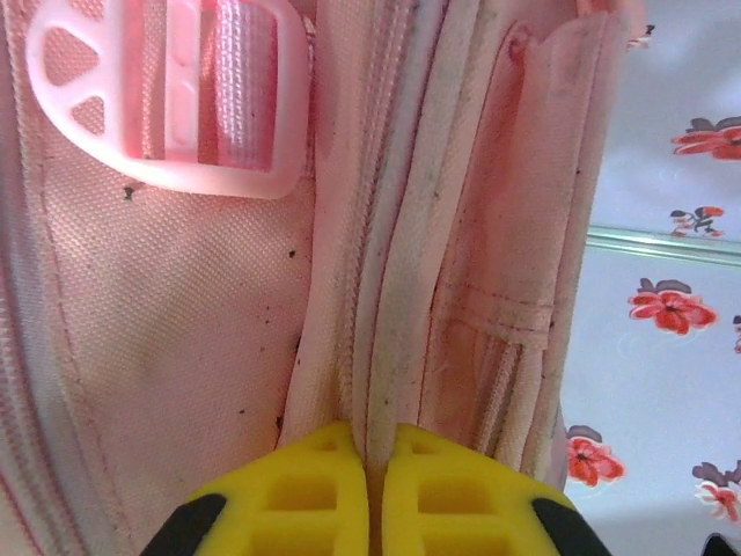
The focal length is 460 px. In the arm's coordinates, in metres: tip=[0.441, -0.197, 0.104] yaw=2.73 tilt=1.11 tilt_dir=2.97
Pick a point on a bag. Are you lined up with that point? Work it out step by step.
Bag: pixel (174, 324)
Spot straight below the gripper: (375, 419)
Error right in the image: about -0.019 m
Error up in the image: about 0.022 m
Image right, in the arm's axes = (cos(yaw), sin(yaw)) = (cos(2.73), sin(2.73)) = (-0.916, 0.400)
Image up, in the arm's axes = (-sin(yaw), cos(yaw)) = (-0.400, -0.916)
Move = error right * image right + error up * image up = -0.019 * (-0.916, 0.400) + 0.022 * (-0.400, -0.916) = (0.009, -0.028) m
Goal = tip + move = (0.441, -0.197) + (0.009, -0.028) = (0.450, -0.225) m
Length of the move = sqrt(0.009^2 + (-0.028)^2) = 0.029 m
Lined up (within 0.02 m)? 0.029 >= 0.02, so no
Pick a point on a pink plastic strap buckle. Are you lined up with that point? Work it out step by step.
Pink plastic strap buckle: pixel (174, 92)
Spot straight below the gripper: (375, 419)
Error right in the image: about -0.020 m
Error up in the image: about 0.064 m
Image right, in the arm's axes = (cos(yaw), sin(yaw)) = (cos(2.73), sin(2.73)) = (-0.916, 0.400)
Image up, in the arm's axes = (-sin(yaw), cos(yaw)) = (-0.400, -0.916)
Move = error right * image right + error up * image up = -0.020 * (-0.916, 0.400) + 0.064 * (-0.400, -0.916) = (-0.007, -0.067) m
Goal = tip + move = (0.441, -0.197) + (-0.007, -0.067) = (0.434, -0.264) m
Length of the move = sqrt((-0.007)^2 + (-0.067)^2) = 0.067 m
Lined up (within 0.02 m)? 0.067 >= 0.02, so no
